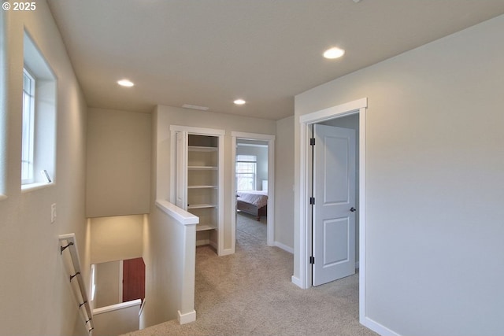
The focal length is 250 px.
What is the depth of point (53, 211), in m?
1.832
